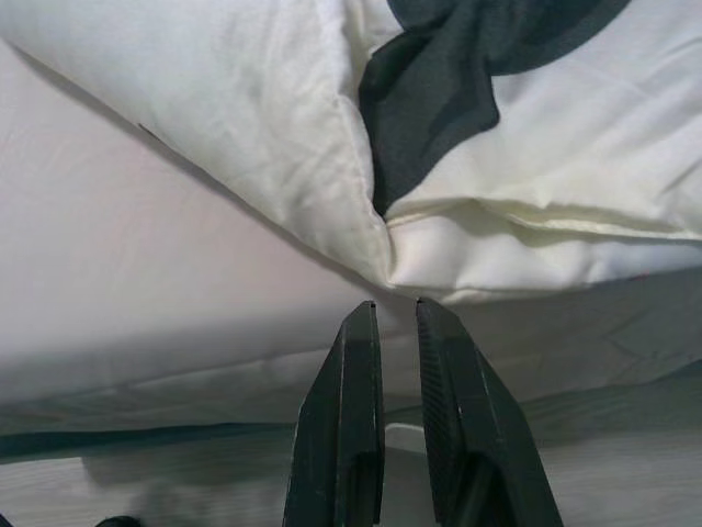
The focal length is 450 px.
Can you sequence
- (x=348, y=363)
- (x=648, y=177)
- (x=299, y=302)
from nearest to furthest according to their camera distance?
(x=348, y=363) → (x=648, y=177) → (x=299, y=302)

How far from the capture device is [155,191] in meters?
0.203

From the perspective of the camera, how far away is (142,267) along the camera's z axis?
0.628 ft

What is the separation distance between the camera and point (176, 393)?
0.225m

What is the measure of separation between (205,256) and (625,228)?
160 millimetres

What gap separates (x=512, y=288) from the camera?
0.150 m

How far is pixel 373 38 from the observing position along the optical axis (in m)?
0.159

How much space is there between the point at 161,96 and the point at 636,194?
0.568ft

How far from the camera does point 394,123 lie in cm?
14.8

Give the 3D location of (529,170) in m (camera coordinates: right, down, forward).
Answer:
(0.057, -0.027, 0.143)

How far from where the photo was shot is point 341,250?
155 millimetres

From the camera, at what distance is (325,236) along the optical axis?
15.6cm

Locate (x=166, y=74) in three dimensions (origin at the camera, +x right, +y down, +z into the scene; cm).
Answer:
(-7.0, -6.7, 16.6)

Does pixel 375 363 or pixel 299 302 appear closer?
pixel 375 363

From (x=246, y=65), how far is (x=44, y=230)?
0.412ft

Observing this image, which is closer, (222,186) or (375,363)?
(375,363)

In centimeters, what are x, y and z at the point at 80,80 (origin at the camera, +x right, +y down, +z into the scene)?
(-12.2, -7.8, 19.8)

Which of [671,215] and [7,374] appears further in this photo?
[7,374]

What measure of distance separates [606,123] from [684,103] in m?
0.027

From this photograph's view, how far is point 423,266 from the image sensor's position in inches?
5.65

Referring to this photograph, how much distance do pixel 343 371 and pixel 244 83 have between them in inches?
4.46

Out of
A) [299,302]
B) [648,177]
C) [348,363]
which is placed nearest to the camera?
[348,363]

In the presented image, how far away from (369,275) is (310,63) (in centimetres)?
7.3
